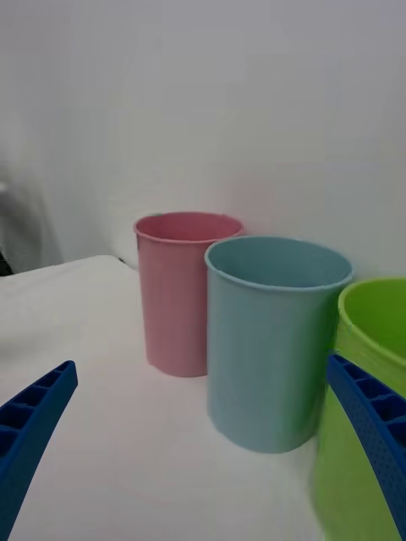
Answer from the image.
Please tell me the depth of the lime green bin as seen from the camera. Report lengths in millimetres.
about 268 millimetres

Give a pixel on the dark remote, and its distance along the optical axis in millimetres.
not in the image

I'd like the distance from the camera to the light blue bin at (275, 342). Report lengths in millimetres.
about 327 millimetres

